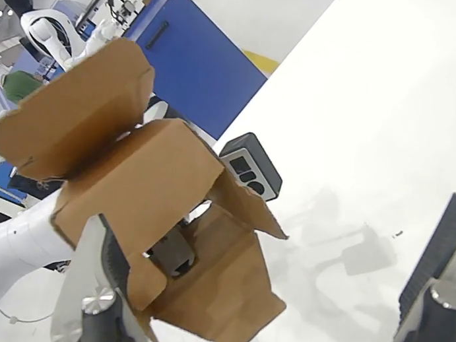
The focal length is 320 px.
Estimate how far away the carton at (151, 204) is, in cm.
16.1
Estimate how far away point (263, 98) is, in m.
0.680
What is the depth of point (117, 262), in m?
0.105
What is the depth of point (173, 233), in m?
0.216
